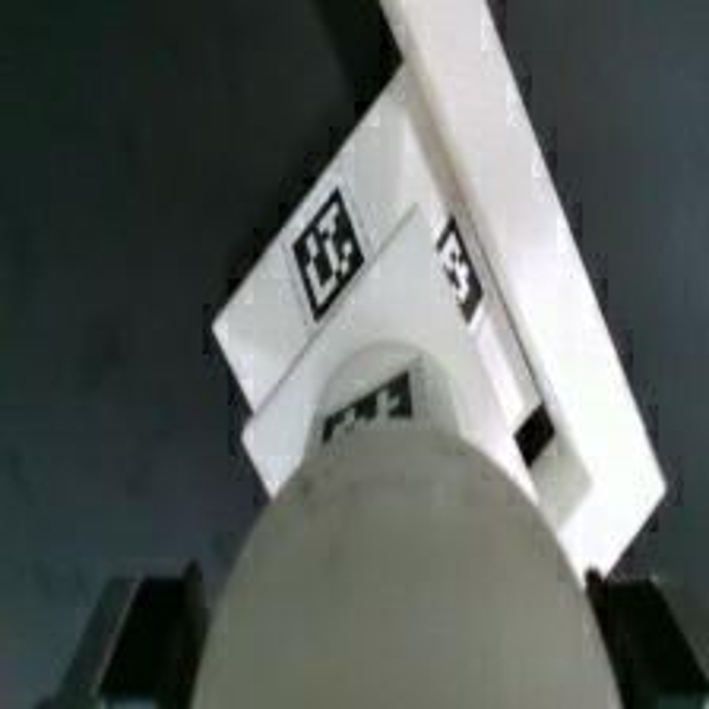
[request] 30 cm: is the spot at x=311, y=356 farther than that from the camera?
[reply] no
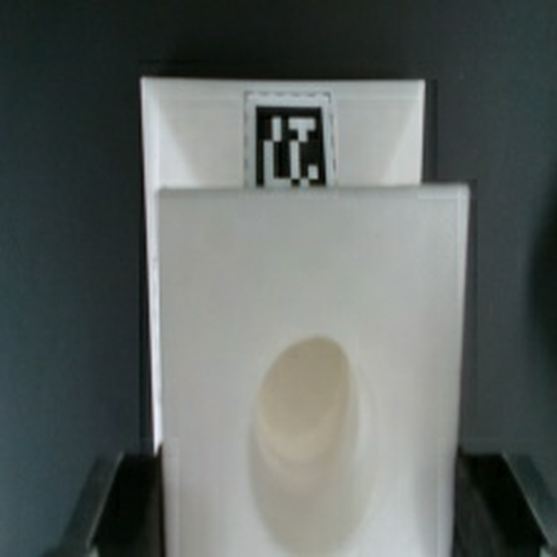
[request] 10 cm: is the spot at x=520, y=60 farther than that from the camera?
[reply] yes
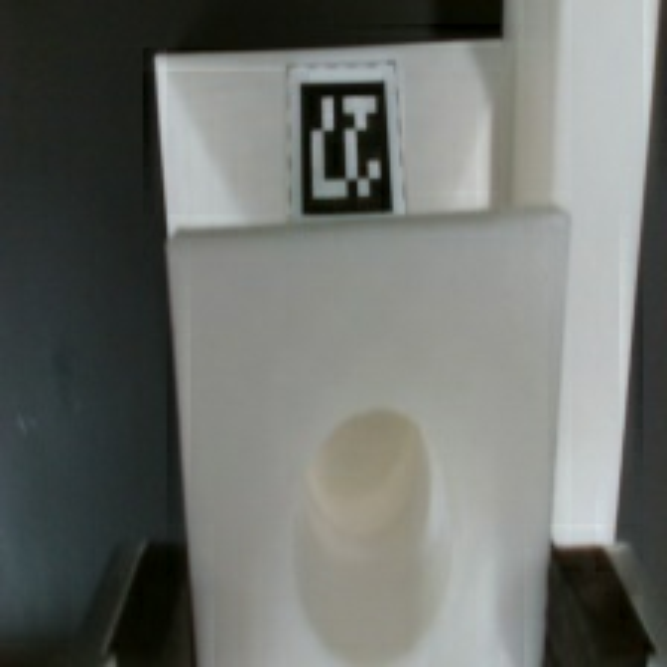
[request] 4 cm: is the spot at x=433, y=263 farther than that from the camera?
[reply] yes
